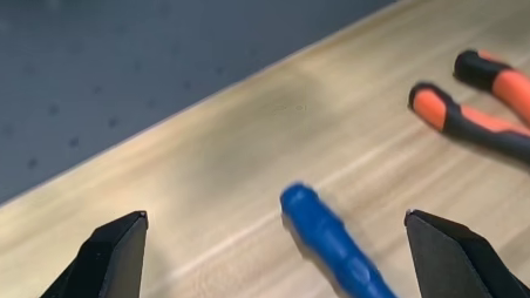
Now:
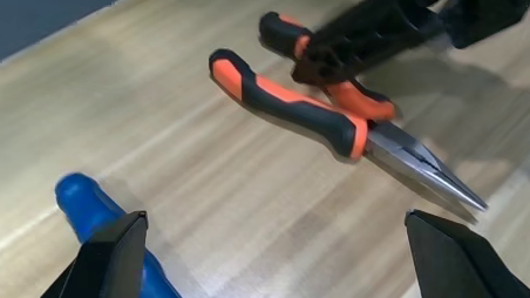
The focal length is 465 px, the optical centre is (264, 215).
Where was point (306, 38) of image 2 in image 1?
[507, 72]
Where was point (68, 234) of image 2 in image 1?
[286, 236]
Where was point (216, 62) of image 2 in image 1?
[418, 93]
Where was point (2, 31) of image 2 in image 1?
[234, 64]
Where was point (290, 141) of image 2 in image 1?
[493, 168]
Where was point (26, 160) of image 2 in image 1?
[247, 172]
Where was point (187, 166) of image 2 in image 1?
[392, 185]
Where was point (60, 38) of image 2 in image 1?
[273, 71]
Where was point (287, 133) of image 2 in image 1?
[490, 160]
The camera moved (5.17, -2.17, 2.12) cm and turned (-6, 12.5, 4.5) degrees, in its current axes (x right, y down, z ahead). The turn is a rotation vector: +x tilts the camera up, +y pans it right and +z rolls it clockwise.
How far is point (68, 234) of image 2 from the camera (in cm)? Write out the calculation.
Match in image 1: (286, 236)
Lens distortion: small
Without the rotation = (286, 236) rotated by (6, -12.5, -4.5) degrees = (183, 189)
Parallax in x = 183 - 68 = 115 px
Pixels from centre = 183 - 264 = -81 px
Depth = (focal length * move right - pixels from centre * move ahead) / parallax = (465 * 5.17 - (-81) * 2.12) / 115 = (2404.05 - (-171.72)) / 115 = 2575.77 / 115 = 22.4 cm
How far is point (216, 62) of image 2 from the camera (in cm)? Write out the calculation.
Match in image 1: (418, 93)
Lens distortion: small
Without the rotation = (418, 93) rotated by (6, -12.5, -4.5) degrees = (303, 38)
Parallax in x = 303 - 216 = 87 px
Pixels from centre = 303 - 264 = 39 px
Depth = (focal length * move right - pixels from centre * move ahead) / parallax = (465 * 5.17 - 39 * 2.12) / 87 = (2404.05 - 82.68) / 87 = 2321.37 / 87 = 26.7 cm
